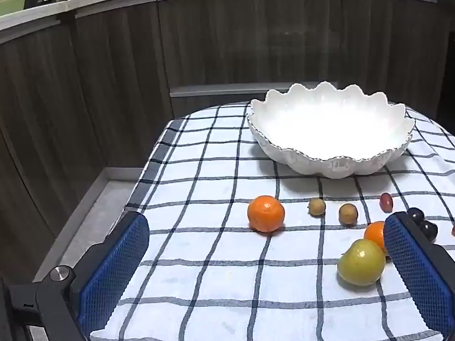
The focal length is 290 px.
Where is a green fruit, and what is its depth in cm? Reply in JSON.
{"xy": [361, 266], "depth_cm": 23.1}
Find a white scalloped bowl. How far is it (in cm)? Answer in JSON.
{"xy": [324, 129], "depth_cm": 53.9}
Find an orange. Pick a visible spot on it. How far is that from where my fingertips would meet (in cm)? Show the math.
Where the fingertips would meet: at (265, 207), depth ~ 13.1 cm
Orange: at (265, 211), depth ~ 31.2 cm
Ahead = object depth - fingertip depth = 31.2 - 13.1 = 18.1 cm
Right of the fingertips ~ -0.1 cm
Down from the fingertips ~ 5.3 cm
Total distance = sqrt(ahead**2 + right**2 + down**2) = sqrt(18.1**2 + (-0.1)**2 + 5.3**2) = 18.9 cm
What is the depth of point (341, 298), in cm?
23.7
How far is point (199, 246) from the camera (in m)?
0.305
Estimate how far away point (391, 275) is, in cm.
25.3
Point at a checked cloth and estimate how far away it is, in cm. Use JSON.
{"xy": [229, 320], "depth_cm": 22.2}
